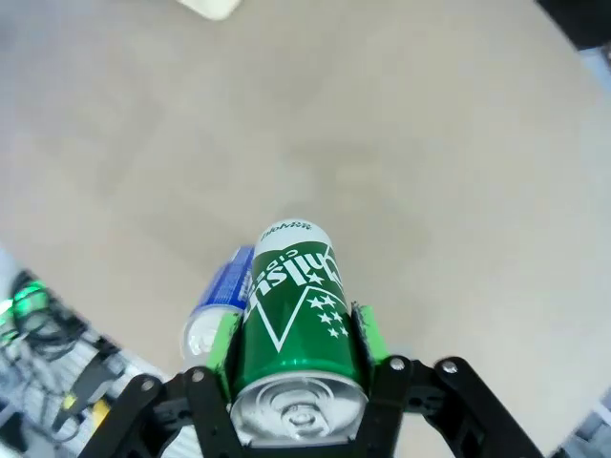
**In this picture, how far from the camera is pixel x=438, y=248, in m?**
Pixel x=438, y=248 sits about 0.324 metres away.

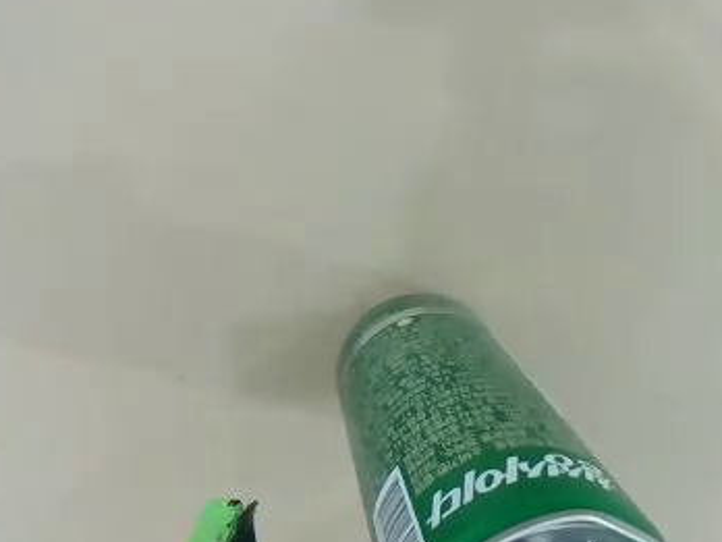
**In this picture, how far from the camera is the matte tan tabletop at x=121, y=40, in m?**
The matte tan tabletop at x=121, y=40 sits about 0.206 metres away.

